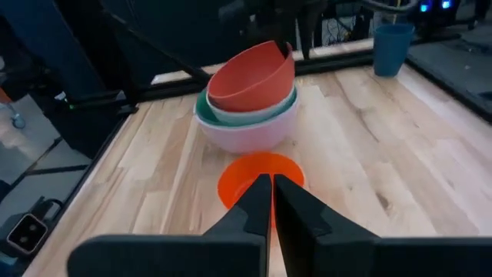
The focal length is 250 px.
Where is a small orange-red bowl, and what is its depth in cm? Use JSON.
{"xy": [248, 91], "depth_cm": 34.7}
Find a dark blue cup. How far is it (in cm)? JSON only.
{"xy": [393, 35], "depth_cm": 52.3}
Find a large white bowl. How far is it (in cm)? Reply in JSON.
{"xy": [254, 138], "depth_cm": 37.9}
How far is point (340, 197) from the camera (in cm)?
35.0
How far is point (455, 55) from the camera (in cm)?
272.0
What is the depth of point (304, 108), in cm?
54.5
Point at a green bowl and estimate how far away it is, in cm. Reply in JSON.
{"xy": [204, 111], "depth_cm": 42.4}
